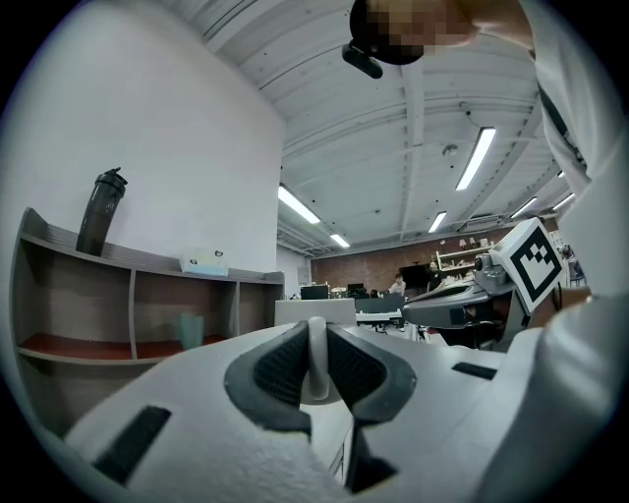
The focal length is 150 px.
<question>Check the photo: how much farther is pixel (236, 180) than pixel (192, 271)?</question>
<answer>32.2 cm</answer>
<question>Which object has the greater depth, pixel (231, 307) or pixel (431, 257)?</question>
<answer>pixel (431, 257)</answer>
<question>Can you see whether pixel (323, 250) or pixel (321, 379) is farther from the camera?</question>
<answer>pixel (323, 250)</answer>
<question>How far does the camera sit from pixel (397, 259)?</question>
<answer>441.1 cm</answer>
